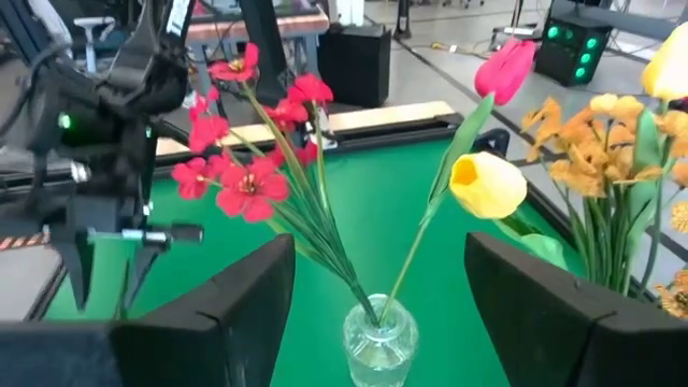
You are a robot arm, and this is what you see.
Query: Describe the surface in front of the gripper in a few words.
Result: A green tabletop with a dark edge
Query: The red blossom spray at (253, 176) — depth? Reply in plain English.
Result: Estimated at 22.5 centimetres.
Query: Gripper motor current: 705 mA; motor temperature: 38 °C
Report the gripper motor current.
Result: 705 mA
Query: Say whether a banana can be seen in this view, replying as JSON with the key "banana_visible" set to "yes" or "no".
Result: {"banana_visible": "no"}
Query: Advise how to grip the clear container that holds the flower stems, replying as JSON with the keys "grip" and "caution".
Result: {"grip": "close gently around the body and keep it upright", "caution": "it looks like glass and could break, and tilting it may spill the stems"}
